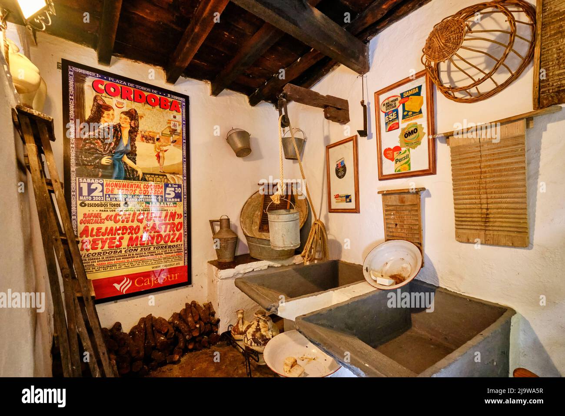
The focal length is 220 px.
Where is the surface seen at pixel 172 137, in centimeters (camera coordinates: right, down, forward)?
(-130, -84, 260)

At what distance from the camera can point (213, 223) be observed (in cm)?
287

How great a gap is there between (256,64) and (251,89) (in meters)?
0.51

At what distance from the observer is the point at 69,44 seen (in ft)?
6.90

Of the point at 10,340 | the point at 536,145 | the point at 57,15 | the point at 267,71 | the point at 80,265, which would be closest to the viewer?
the point at 10,340

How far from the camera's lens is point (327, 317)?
1309mm

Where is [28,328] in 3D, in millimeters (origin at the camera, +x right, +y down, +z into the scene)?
(-1345, 636, 1160)

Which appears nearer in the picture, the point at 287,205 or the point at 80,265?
the point at 80,265

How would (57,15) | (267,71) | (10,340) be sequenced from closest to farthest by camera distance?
(10,340), (57,15), (267,71)

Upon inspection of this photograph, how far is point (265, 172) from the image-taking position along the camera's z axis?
10.9 ft

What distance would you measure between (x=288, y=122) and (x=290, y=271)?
1.45 meters

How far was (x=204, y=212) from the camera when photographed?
2820 millimetres

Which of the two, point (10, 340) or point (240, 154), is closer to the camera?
point (10, 340)

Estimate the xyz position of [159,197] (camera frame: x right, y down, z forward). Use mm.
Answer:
(-1394, -116, 2488)

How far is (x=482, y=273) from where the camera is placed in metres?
1.48

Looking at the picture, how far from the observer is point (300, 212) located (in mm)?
2959

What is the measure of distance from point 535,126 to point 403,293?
52.9 inches

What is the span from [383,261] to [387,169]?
33.0 inches

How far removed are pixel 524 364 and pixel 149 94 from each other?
3.85 metres

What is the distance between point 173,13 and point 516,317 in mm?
3352

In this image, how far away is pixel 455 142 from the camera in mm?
1527

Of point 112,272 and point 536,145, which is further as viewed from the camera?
point 112,272

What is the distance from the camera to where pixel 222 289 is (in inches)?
99.3
